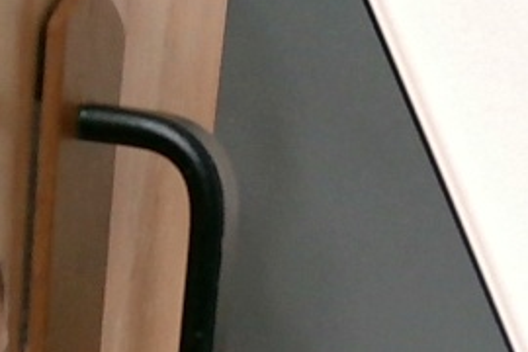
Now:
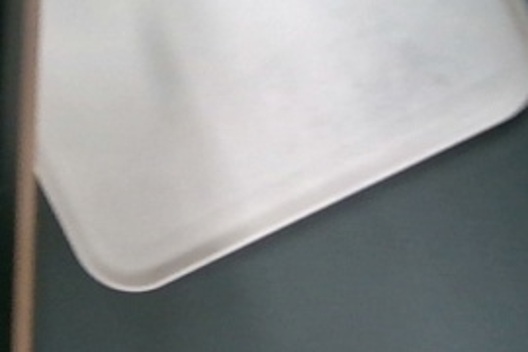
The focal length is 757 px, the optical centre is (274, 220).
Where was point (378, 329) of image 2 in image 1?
out of view
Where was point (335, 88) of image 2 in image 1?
out of view
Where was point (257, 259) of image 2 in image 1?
out of view
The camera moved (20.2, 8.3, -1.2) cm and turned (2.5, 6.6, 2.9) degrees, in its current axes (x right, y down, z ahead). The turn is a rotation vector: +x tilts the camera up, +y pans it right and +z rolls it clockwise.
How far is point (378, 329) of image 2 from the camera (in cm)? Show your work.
Match in image 1: out of view, so can't triangulate
Depth by eye ≈ 41.6 cm
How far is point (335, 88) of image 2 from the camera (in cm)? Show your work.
Match in image 1: out of view, so can't triangulate
Depth by eye ≈ 40.4 cm
